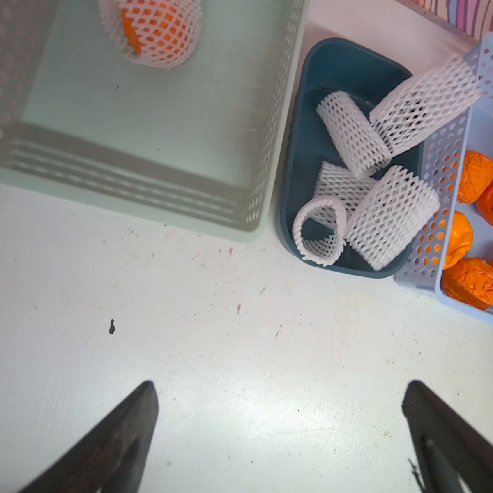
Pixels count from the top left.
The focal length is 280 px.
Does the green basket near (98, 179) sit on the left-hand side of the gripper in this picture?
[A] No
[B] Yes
B
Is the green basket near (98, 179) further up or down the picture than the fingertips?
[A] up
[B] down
A
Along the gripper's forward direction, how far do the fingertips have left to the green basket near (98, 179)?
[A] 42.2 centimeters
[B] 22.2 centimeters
B
